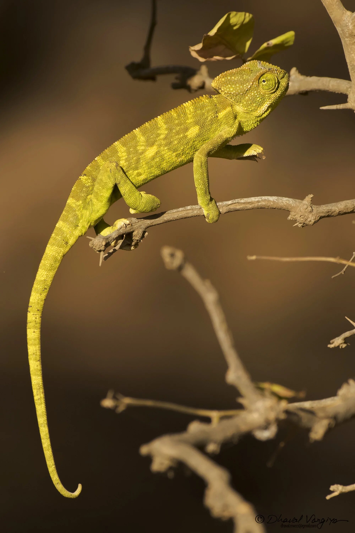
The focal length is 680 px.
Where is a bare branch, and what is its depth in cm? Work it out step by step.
Pixel: (216, 321)
Edges: (170, 246), (256, 401)
Size in the image = √((256 - 170)² + (401 - 246)²) = 177 px
Physical size ≈ 10.7 cm
Distance from the camera = focal length · physical size / size in the image = 680 · 10.7 / 177 = 41.1 cm
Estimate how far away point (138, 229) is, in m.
0.63
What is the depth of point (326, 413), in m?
0.45
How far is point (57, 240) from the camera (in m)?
0.63
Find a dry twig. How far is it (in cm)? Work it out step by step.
Pixel: (167, 405)
Edges: (102, 400), (236, 414)
Size in the image = √((236 - 102)² + (414 - 400)²) = 135 px
Physical size ≈ 8.8 cm
Distance from the camera = focal length · physical size / size in the image = 680 · 8.8 / 135 = 44.3 cm
